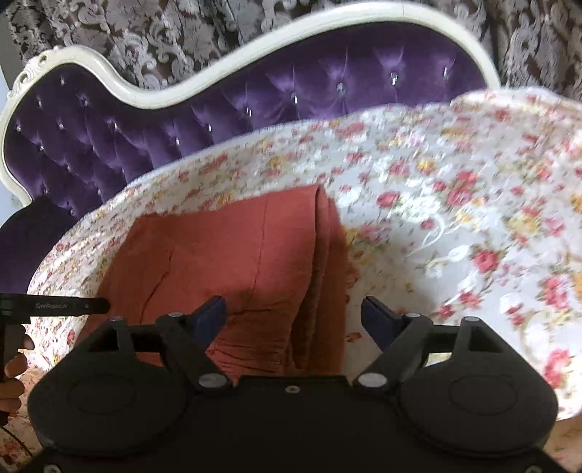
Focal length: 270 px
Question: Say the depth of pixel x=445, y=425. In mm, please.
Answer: About 38 millimetres

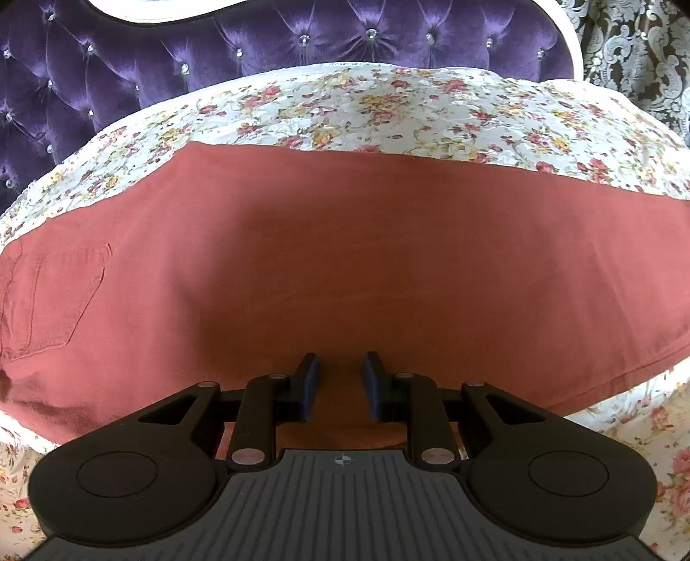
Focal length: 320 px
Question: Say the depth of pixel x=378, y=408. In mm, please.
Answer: About 95 millimetres

